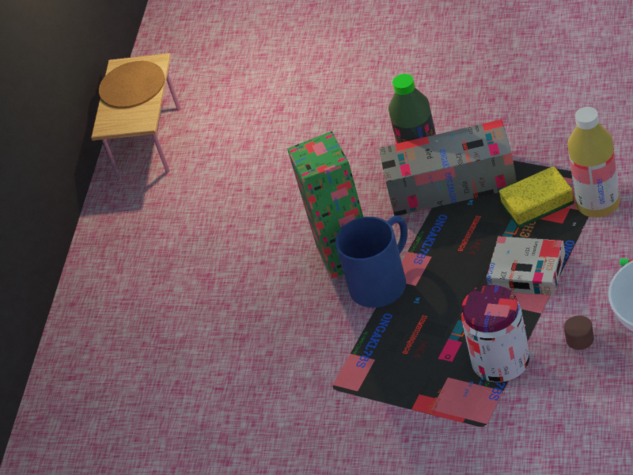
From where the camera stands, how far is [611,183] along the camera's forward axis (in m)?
2.439

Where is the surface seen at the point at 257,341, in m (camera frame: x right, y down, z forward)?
(-0.080, 0.142, 2.447)

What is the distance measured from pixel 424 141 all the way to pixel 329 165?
229 mm

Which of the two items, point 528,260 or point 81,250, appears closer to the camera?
point 528,260

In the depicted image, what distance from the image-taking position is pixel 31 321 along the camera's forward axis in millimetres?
2504

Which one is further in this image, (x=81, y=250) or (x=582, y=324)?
(x=81, y=250)

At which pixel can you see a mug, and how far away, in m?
[373,260], 2.378 m

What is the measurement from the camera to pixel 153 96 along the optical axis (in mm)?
2689

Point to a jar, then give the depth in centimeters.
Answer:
(495, 333), 224.1 centimeters

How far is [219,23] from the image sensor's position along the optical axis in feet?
9.669

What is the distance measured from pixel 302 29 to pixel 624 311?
2.705 ft

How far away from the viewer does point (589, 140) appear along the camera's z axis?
238.6cm

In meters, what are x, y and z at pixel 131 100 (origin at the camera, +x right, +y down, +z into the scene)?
(-0.277, -0.205, 2.690)

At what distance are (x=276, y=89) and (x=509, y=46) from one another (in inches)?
14.44

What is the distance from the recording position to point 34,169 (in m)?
2.534

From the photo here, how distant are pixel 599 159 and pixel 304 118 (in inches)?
20.93

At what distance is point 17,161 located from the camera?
8.125 ft

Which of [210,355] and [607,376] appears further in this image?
[210,355]

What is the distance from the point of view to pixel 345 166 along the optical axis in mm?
2369
